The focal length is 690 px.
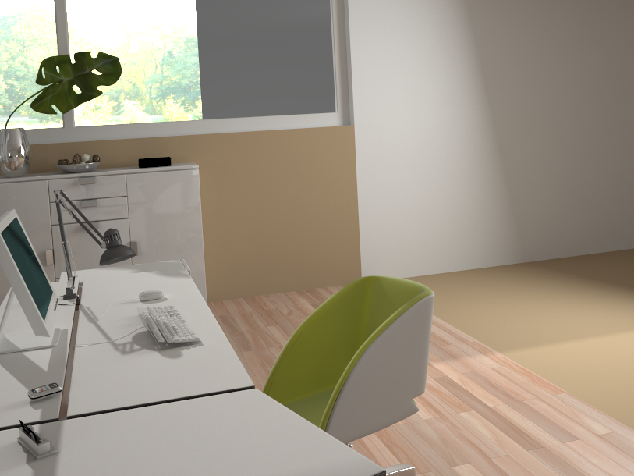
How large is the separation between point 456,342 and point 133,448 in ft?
9.62

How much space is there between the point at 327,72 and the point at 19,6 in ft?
7.81

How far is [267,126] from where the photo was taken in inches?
213

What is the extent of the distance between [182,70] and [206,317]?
10.2ft

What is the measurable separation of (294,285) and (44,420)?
12.7 ft

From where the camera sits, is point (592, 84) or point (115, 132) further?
point (592, 84)

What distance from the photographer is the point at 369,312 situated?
2.57 m

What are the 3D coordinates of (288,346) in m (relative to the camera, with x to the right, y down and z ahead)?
(-0.10, 0.36, 2.39)

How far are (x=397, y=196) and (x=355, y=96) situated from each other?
0.91m

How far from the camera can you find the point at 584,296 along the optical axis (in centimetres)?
510

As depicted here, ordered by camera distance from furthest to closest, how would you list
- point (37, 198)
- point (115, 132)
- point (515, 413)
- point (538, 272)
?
1. point (538, 272)
2. point (115, 132)
3. point (37, 198)
4. point (515, 413)

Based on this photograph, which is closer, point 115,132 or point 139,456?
point 139,456

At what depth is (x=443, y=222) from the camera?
5921 millimetres

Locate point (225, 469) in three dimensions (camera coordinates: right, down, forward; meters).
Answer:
(-0.19, 0.47, 1.48)

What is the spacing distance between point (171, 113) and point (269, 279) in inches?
59.7

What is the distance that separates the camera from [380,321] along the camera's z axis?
8.27 ft

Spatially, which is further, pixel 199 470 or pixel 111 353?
pixel 111 353

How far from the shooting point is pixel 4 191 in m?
4.49

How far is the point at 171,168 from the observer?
15.7 feet

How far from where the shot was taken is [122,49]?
5011 millimetres

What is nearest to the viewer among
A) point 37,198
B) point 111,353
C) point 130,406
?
point 130,406

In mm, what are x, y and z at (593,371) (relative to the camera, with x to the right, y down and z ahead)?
(1438, 685, 3716)

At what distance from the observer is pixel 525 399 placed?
11.2 ft
